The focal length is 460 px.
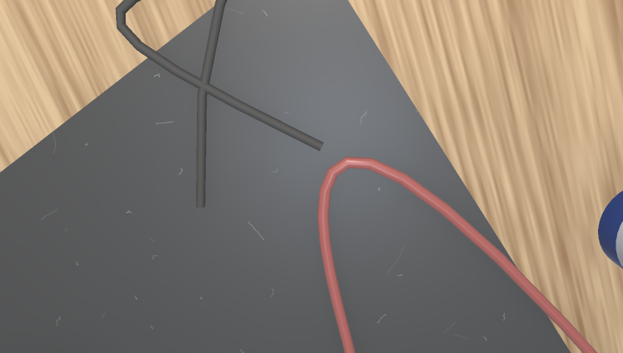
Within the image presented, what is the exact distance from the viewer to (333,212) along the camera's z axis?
22.9 centimetres

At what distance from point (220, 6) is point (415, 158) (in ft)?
0.37

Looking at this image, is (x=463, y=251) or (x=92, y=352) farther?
(x=92, y=352)

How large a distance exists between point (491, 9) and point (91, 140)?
195 millimetres

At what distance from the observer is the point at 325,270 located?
232 mm

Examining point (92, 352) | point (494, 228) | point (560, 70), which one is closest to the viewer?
point (560, 70)

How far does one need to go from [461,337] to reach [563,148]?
109 millimetres

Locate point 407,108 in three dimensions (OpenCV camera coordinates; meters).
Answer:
(0.044, -0.031, 0.214)

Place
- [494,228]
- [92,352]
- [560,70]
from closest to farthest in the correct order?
1. [560,70]
2. [494,228]
3. [92,352]

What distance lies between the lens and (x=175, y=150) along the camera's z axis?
224 millimetres

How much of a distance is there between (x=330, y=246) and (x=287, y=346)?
2.57 inches

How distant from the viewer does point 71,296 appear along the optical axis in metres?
0.25

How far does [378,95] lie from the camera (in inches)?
8.40

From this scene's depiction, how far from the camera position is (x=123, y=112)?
0.22m

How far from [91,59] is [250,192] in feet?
0.32

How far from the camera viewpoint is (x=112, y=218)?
0.772 feet

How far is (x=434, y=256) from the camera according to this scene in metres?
0.23

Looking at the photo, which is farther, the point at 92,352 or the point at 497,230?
the point at 92,352

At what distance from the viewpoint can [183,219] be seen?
234mm

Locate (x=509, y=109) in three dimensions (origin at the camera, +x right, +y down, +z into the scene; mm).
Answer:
(91, -31, 213)

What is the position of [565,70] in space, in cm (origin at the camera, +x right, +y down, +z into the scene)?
(11.4, -4.8, 20.7)

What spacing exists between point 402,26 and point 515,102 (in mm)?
63

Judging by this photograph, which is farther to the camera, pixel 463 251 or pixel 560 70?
pixel 463 251
